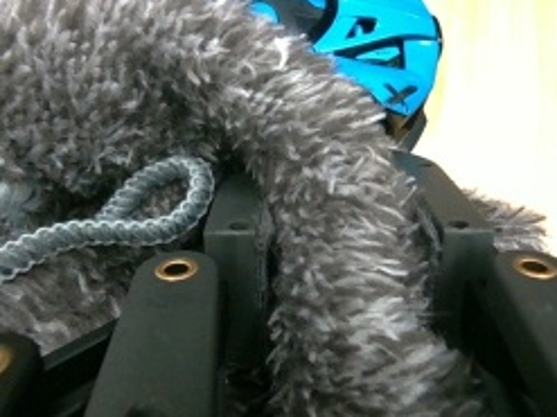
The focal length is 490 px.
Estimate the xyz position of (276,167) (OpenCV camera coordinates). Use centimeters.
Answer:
(0.0, -0.7, 8.5)

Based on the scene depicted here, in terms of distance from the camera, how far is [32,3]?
0.281 ft

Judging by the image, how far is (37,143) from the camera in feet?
0.33

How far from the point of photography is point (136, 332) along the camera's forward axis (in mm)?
62

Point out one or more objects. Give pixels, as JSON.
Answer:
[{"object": "car", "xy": [325, 3]}]

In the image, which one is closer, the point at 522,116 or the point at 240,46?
the point at 240,46

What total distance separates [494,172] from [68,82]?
0.11 metres

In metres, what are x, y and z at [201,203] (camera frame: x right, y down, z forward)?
(-0.015, -0.001, 0.095)

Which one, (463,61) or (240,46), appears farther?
(463,61)

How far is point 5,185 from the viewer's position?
0.09 metres

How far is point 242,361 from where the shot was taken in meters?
0.08

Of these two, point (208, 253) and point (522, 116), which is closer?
point (208, 253)

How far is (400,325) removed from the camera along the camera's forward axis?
0.239ft

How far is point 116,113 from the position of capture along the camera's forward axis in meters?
0.10

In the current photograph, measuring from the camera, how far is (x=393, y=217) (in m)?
0.08

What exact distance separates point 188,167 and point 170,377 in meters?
0.05

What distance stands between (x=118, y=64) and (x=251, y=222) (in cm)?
3.6

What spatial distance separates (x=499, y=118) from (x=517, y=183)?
21 millimetres
